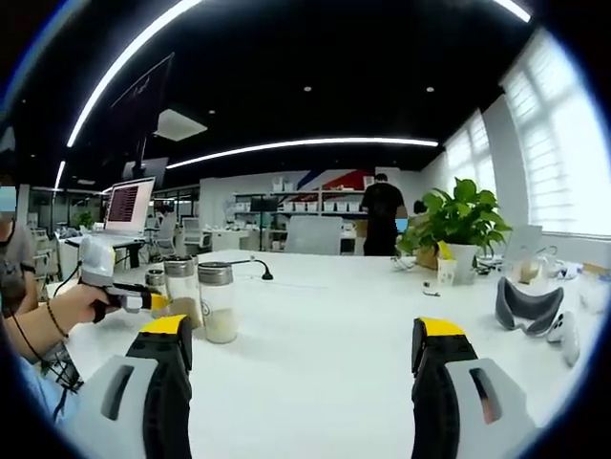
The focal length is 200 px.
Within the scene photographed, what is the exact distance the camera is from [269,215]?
4319mm

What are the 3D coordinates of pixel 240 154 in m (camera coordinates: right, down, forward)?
(-1.583, -1.859, 4.603)

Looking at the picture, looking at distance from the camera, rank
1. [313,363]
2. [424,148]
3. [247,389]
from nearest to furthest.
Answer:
[247,389]
[313,363]
[424,148]

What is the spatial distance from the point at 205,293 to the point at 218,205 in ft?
18.048

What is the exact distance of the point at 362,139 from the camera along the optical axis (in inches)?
131.62

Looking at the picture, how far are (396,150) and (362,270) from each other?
14.724ft

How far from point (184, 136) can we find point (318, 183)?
3.557m

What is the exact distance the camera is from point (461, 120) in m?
2.240

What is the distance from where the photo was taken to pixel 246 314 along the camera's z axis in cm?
37.7

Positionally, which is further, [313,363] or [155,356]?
[313,363]

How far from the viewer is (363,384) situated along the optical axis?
177 mm

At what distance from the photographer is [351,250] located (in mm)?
3205

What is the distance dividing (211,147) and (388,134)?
370.4cm

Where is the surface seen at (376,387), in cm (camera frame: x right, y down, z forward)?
(8.4, 18.2, 16.8)

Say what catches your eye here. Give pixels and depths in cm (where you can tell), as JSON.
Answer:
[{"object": "person", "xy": [383, 218]}, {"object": "monitor", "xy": [129, 206]}, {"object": "small bottle", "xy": [156, 282], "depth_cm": 29.5}, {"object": "potted plant", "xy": [463, 221], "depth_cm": 52.0}]

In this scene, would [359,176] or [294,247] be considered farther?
[359,176]

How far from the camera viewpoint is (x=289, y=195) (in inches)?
216.03

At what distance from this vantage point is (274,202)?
4.173 metres
